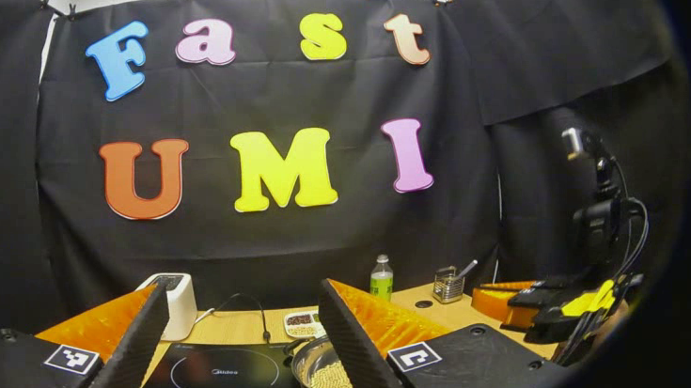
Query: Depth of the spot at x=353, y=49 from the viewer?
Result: ~1066 mm
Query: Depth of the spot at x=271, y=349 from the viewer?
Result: ~545 mm
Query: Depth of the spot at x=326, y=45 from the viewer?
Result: ~1032 mm
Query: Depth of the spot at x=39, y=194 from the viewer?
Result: ~609 mm
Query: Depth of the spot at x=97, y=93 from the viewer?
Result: ~714 mm
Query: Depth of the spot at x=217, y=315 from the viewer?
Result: ~737 mm
